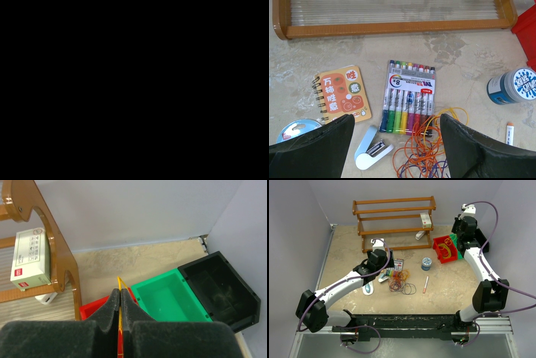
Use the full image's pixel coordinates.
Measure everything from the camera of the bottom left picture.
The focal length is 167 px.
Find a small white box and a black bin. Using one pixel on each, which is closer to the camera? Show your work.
Small white box: at (31, 258), depth ≈ 27.9 cm
Black bin: at (221, 287), depth ≈ 43.8 cm
Compare the depths: 27.9 < 43.8
Answer: small white box
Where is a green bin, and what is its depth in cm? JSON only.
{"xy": [164, 295], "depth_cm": 43.9}
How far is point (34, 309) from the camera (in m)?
0.44
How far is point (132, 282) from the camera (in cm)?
46.5
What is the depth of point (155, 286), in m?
0.41
